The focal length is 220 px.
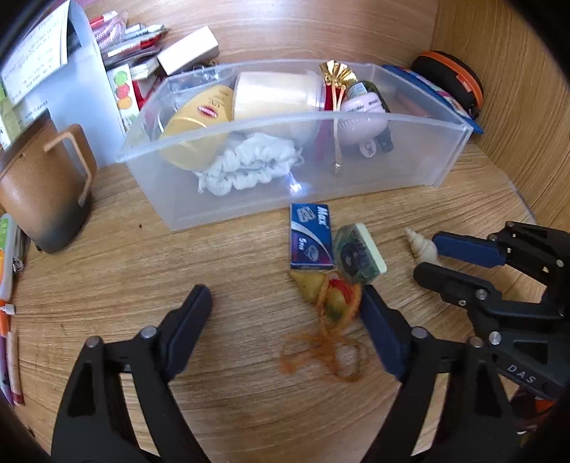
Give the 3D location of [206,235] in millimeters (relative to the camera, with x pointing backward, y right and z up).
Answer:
(-143, -53, -3)

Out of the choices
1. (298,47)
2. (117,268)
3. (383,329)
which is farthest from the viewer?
(298,47)

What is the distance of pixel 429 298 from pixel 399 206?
0.08m

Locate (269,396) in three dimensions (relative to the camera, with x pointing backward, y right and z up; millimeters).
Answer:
(-88, -8, -84)

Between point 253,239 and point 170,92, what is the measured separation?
183 mm

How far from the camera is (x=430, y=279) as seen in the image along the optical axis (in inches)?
4.28

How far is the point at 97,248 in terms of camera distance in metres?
0.13

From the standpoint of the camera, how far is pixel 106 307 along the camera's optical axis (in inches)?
4.17

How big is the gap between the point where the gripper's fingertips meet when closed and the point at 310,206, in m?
0.06

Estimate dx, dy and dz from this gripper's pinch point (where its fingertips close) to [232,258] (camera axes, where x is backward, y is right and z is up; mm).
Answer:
(-4, -32, 17)

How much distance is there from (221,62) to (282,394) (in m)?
0.39

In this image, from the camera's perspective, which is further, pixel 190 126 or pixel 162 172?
pixel 190 126

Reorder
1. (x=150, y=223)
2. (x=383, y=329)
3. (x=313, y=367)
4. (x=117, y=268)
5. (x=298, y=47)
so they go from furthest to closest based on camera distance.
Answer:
(x=298, y=47) → (x=150, y=223) → (x=117, y=268) → (x=313, y=367) → (x=383, y=329)

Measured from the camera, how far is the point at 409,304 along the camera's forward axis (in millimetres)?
117

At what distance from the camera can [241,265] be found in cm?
13.2

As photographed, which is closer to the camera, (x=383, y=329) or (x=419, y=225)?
(x=383, y=329)

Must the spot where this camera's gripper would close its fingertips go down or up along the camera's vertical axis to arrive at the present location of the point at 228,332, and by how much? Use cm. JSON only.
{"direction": "down", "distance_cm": 2.1}

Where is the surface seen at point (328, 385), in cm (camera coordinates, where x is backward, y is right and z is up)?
(-9.1, 2.3, -8.1)

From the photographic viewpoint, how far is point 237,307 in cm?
11.6

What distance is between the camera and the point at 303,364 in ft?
0.32

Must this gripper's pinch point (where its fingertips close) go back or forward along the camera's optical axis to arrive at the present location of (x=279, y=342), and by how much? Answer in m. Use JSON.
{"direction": "back", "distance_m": 0.025}

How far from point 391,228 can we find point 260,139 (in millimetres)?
113

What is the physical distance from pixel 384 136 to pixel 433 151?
0.06 m

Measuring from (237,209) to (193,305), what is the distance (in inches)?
2.94

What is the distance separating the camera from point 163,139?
0.281 ft

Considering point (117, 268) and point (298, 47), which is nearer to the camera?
point (117, 268)

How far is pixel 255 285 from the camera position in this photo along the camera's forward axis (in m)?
0.12
